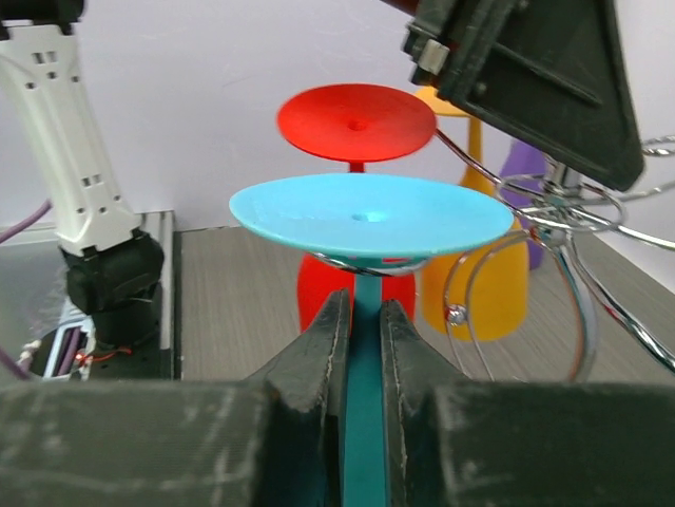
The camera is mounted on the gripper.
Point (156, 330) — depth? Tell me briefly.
Point (156, 330) sits about 56.6 cm away.
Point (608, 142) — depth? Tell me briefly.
Point (608, 142) sits about 16.2 cm away.
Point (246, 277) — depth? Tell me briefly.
Point (246, 277) sits about 67.8 cm away.
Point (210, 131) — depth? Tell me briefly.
Point (210, 131) sits about 77.3 cm away.
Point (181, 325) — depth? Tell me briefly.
Point (181, 325) sits about 59.4 cm away.
